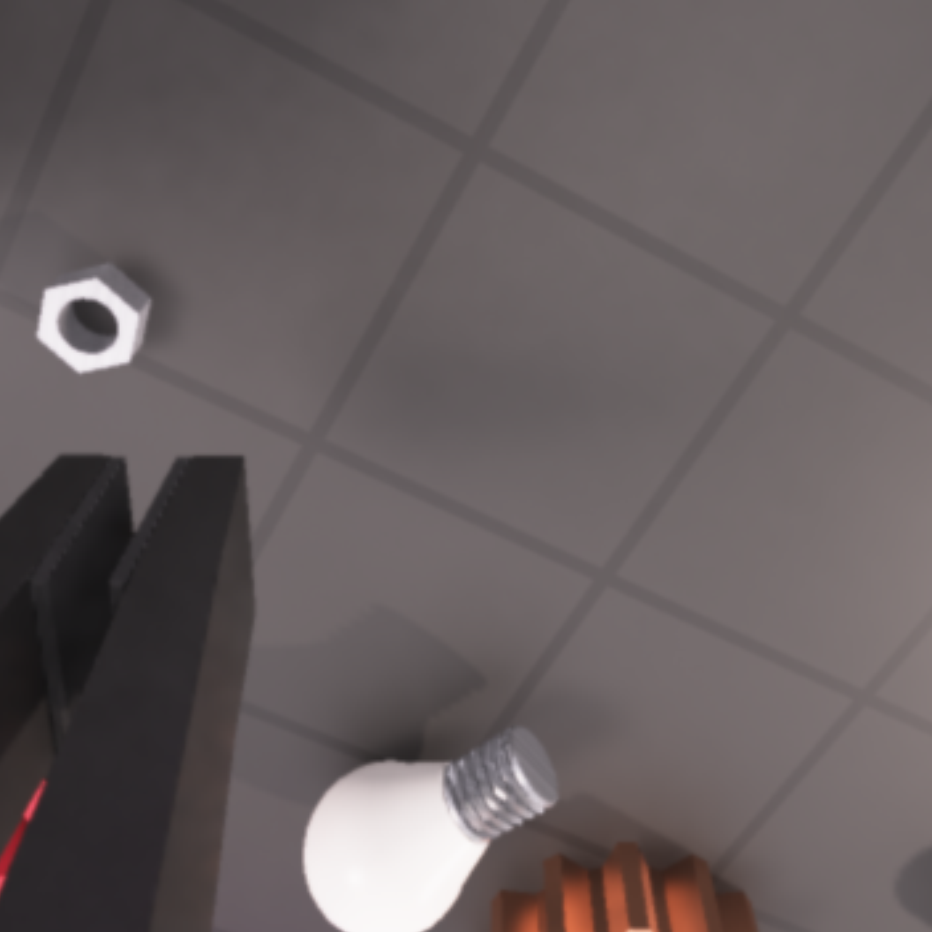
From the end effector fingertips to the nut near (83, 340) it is 42mm.
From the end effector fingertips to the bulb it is 75mm.
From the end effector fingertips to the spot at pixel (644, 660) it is 92mm.
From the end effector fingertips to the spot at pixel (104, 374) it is 43mm.
